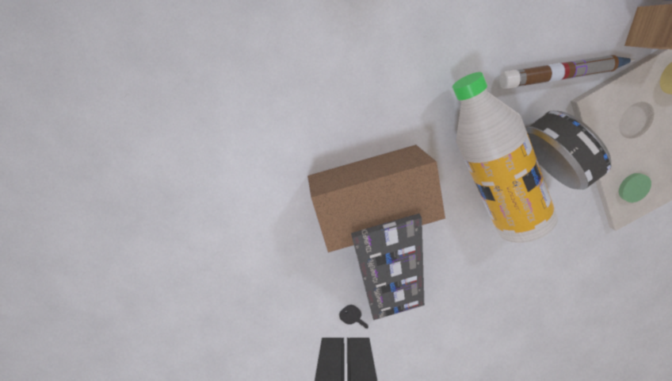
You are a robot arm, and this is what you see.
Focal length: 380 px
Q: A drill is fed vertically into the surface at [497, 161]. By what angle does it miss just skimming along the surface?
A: 65°.
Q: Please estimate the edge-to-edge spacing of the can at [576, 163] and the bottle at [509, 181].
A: 0.5 cm.
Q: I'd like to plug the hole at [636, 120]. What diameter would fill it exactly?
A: 4.3 cm.
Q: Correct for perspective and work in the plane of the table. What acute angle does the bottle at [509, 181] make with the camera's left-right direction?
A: 60°.
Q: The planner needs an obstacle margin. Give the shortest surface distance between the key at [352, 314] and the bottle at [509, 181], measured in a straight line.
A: 19.7 cm.
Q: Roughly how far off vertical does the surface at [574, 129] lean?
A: 40°.
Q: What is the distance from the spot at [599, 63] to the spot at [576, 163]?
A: 12.1 cm.
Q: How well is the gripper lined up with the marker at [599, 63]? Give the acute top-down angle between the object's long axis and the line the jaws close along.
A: 7°.
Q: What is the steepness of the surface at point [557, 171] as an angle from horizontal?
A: 90°.
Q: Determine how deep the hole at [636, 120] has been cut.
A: 0.7 cm.
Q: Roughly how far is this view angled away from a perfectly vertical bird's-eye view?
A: 23°.
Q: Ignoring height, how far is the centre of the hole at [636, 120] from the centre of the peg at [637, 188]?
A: 8.5 cm.
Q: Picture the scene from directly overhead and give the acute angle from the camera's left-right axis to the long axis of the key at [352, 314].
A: 45°.
